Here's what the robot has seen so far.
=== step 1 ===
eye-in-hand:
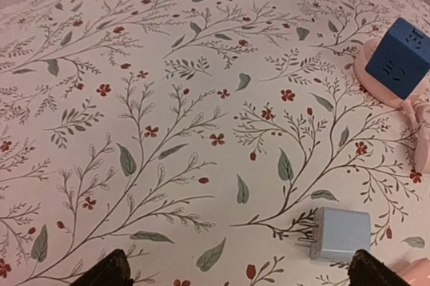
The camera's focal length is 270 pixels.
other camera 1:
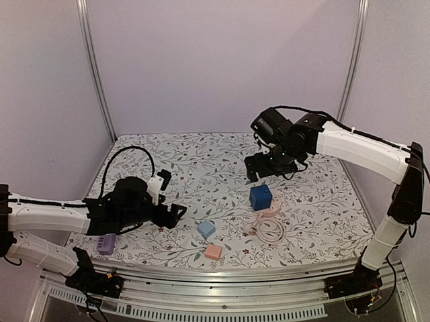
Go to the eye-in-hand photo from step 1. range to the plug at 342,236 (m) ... 0.184
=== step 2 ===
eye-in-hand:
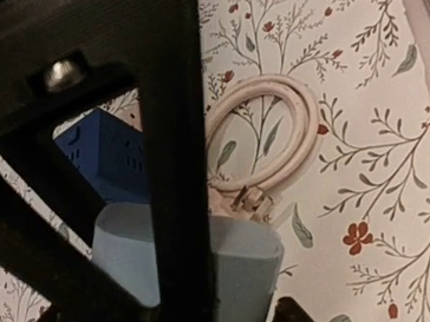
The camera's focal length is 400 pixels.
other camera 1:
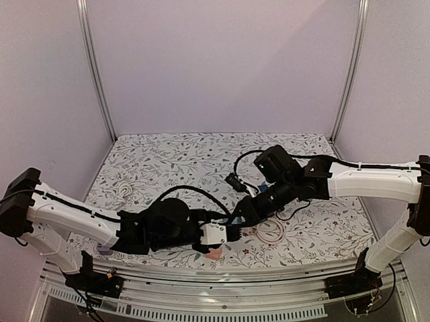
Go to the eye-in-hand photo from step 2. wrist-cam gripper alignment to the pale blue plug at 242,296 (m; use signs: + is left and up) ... [-0.014, +0.020]
